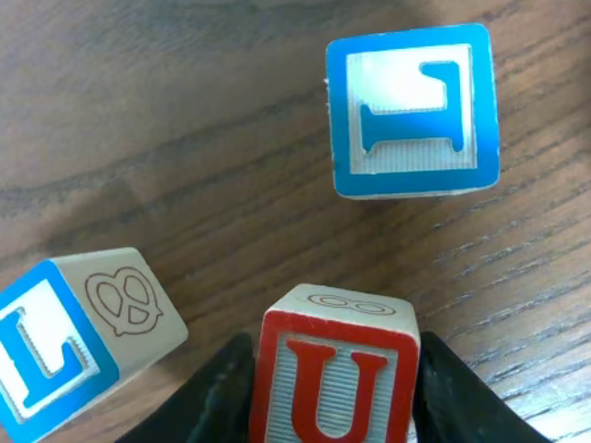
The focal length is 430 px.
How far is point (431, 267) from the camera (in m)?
0.107
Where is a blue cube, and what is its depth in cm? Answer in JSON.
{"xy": [411, 83], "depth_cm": 7.9}
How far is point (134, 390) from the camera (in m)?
0.118
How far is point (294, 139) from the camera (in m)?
0.113
